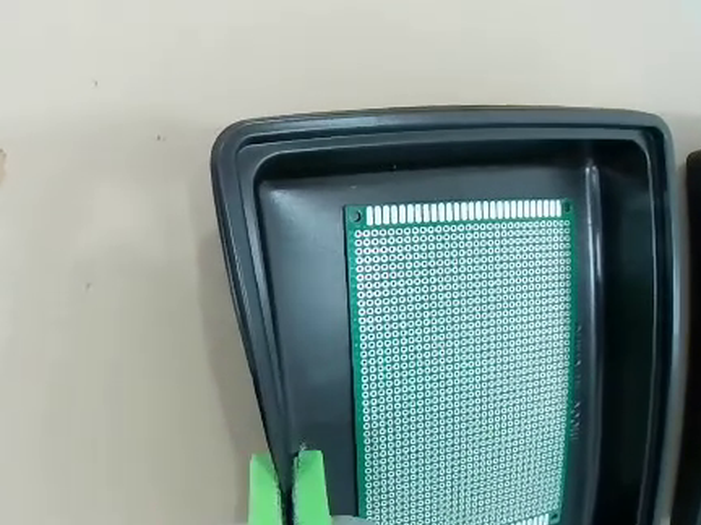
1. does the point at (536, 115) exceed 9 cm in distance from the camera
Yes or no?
yes
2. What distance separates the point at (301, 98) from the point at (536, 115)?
about 6.5 cm
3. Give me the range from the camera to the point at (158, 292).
about 15.3 cm
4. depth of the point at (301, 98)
about 16.2 cm
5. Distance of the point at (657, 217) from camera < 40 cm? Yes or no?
yes
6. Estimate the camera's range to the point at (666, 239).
about 17.0 cm
